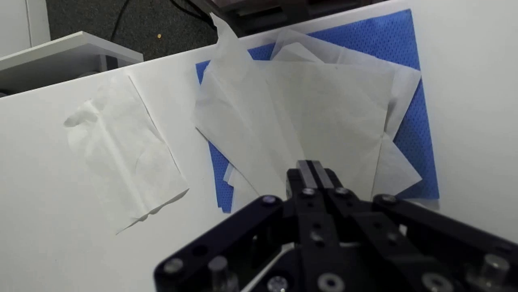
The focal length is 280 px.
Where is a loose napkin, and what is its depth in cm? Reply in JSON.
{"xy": [125, 154], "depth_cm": 40.7}
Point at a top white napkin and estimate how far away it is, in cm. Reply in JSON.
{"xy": [275, 117], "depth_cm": 31.9}
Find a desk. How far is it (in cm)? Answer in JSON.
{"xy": [477, 101], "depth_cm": 26.9}
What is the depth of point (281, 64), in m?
0.313
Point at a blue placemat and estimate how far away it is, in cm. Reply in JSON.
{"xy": [416, 146], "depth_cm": 28.2}
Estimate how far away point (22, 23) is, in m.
1.549
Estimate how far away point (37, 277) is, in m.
0.481
